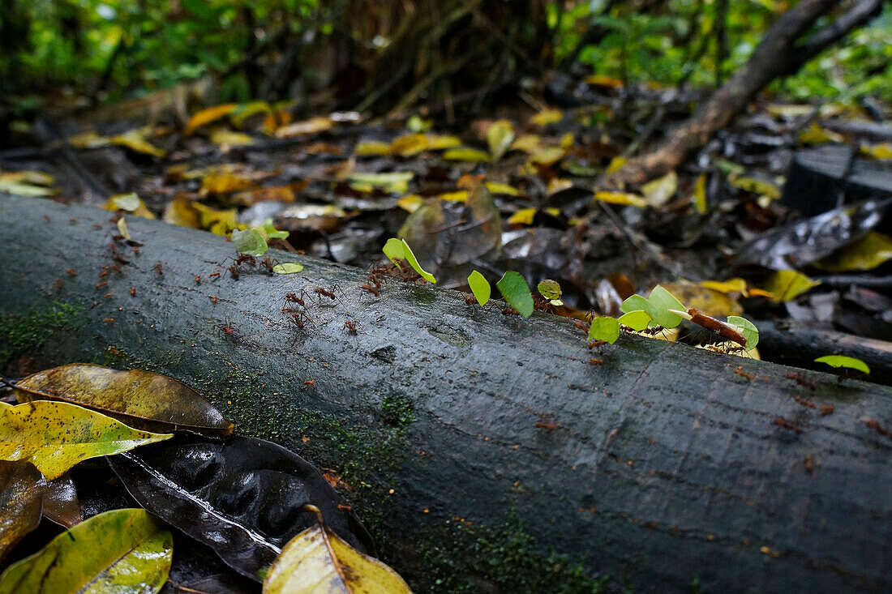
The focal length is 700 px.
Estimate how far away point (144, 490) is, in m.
0.24
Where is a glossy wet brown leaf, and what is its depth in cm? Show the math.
Pixel: (237, 497)
Endpoints: (109, 463), (365, 529)
Size in the image = √((365 - 109)² + (529 - 463)²) = 264 px
True size ≈ 8.8 cm
Depth = focal length · true size / size in the image = 700 · 8.8 / 264 = 23.3 cm
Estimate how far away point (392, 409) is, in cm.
23.1
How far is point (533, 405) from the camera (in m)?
0.22
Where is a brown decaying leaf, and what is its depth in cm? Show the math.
Pixel: (127, 397)
Endpoints: (26, 378), (231, 424)
Size in the image = √((231 - 26)² + (424 - 378)²) = 210 px
True size ≈ 7.7 cm
Depth = focal length · true size / size in the image = 700 · 7.7 / 210 = 25.7 cm
